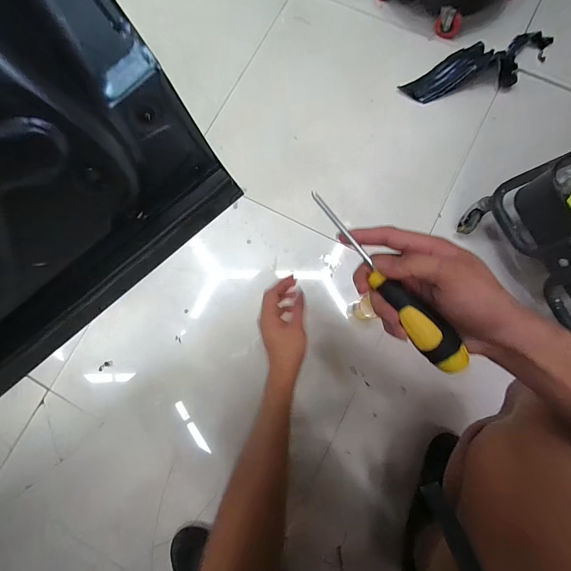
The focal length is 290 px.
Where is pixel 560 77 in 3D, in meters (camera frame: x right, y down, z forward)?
(0.959, -0.724, 1.016)

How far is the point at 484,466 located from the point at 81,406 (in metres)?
0.757

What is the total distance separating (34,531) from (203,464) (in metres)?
0.378

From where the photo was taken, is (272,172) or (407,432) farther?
(272,172)

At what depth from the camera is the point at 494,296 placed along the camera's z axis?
216mm

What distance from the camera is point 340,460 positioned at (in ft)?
2.019

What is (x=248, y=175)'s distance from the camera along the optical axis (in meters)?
0.724

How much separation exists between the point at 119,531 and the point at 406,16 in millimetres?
1410

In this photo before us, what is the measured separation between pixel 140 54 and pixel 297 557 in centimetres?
82.2

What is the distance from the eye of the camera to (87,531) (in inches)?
23.89

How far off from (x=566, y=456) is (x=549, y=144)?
2.248 feet

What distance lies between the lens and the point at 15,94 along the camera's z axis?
0.558 ft

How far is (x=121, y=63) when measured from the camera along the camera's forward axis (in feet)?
0.709

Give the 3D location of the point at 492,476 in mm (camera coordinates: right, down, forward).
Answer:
(219, 202, 308)

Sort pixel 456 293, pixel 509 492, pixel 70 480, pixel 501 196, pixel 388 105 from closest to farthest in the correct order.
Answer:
pixel 456 293 → pixel 509 492 → pixel 501 196 → pixel 70 480 → pixel 388 105

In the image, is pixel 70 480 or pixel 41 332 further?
pixel 70 480

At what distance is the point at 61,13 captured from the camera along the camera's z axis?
186 mm

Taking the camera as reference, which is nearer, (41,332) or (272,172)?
(41,332)

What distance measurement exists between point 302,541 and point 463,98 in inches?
42.47

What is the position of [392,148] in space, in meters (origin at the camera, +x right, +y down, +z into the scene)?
(0.263, -0.336, 0.718)

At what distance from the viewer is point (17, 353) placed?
1.074 ft

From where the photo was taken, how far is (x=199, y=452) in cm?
62.7

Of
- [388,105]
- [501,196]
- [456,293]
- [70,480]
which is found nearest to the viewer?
[456,293]
